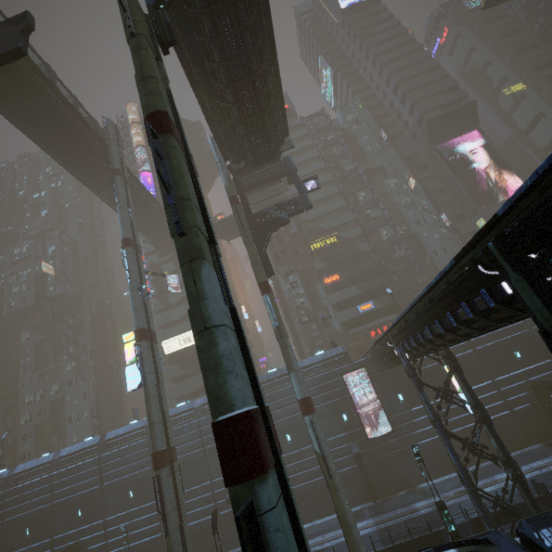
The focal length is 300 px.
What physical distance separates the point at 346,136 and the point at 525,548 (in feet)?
205

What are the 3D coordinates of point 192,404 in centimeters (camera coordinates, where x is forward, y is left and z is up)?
(3406, 966, -1480)

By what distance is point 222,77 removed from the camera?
18.0 m

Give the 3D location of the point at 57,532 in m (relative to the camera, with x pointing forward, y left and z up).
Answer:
(30.89, 23.09, -27.22)

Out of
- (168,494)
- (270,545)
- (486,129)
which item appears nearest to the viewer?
(270,545)

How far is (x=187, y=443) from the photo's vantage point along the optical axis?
31864mm

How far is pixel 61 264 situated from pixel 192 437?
153 feet

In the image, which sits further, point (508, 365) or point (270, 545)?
point (508, 365)

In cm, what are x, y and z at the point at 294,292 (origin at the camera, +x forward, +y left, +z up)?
(4741, -293, -269)

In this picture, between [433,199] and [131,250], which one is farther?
[433,199]

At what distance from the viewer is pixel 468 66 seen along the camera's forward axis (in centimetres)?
7367

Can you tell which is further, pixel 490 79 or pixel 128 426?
pixel 490 79

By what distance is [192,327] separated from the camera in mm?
6527

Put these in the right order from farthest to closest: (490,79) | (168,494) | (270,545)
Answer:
1. (490,79)
2. (168,494)
3. (270,545)

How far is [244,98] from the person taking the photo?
1908cm

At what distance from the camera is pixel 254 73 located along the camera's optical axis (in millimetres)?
17893

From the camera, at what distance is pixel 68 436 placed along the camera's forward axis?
48363 mm

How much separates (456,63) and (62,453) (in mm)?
111715

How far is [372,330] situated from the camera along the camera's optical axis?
45.0m

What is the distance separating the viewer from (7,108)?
2631 cm

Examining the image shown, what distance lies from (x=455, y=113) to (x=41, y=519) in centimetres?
8116

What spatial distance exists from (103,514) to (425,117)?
2848 inches

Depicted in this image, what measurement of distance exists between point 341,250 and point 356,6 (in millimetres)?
58616
